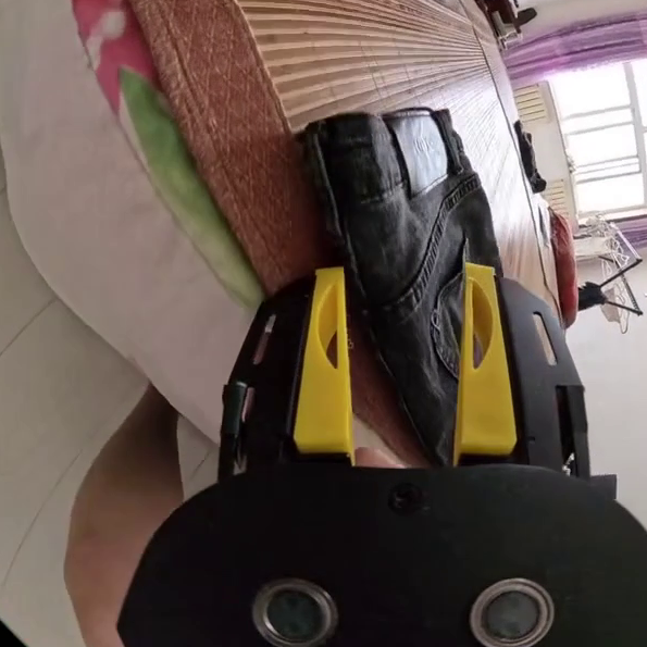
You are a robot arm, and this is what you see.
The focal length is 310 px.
- How far from pixel <568, 96> is pixel <594, 113>, in metres? No need to be exact. Tell me briefly.
- It's about 0.7 metres.
- Checking: how far is pixel <602, 103> from pixel <509, 5>, in metres? No need to be exact. Tell me briefly.
- ~3.7 metres
- Quick one: depth of pixel <613, 73>, in metres? No need to be exact. Tell me briefly.
- It's about 2.5 metres away.
